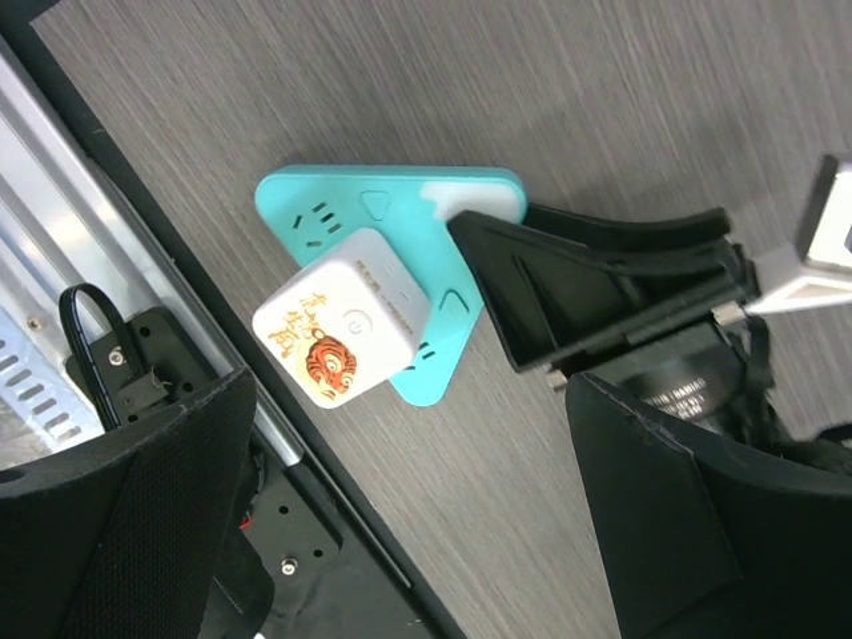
Find the depth of the socket near (312, 205).
Options: 19 cm | 37 cm | 27 cm
Answer:
27 cm
Before grasping the socket near (312, 205), does the gripper need to go left?
Options: No | Yes
Answer:
Yes
